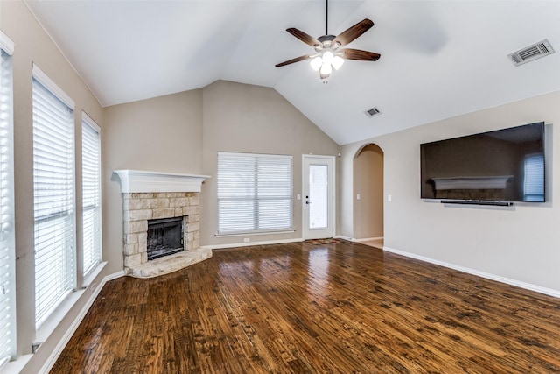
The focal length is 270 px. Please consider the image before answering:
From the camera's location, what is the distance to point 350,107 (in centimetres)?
559

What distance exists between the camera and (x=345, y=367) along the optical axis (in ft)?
6.68

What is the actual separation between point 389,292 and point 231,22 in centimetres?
401

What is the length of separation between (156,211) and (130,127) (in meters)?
1.43

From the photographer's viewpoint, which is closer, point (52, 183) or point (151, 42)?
point (52, 183)

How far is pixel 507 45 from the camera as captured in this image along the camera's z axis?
10.3 feet

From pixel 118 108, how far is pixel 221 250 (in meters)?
3.28

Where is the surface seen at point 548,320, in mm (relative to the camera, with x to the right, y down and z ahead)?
(2690, 1334, 2736)

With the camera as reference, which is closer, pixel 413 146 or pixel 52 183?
pixel 52 183

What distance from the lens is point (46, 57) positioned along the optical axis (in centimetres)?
210

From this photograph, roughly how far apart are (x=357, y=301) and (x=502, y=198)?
255 centimetres

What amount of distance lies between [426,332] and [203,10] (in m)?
3.87

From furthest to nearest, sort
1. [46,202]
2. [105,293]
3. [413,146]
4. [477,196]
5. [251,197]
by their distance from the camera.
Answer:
[251,197] → [413,146] → [477,196] → [105,293] → [46,202]

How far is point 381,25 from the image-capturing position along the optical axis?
3.62 metres

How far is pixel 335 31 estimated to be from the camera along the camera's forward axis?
13.6ft

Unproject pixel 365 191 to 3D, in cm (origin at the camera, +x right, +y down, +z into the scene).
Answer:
(217, 11, 695)

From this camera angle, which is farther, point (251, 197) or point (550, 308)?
point (251, 197)

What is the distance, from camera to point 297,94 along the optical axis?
6.17 m

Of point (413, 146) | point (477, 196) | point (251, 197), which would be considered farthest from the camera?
point (251, 197)

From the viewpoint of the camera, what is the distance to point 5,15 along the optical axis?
152 centimetres

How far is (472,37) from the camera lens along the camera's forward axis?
10.5ft

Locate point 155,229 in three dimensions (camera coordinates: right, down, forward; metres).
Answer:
(-2.22, 0.76, 4.86)

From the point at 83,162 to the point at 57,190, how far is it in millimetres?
1013
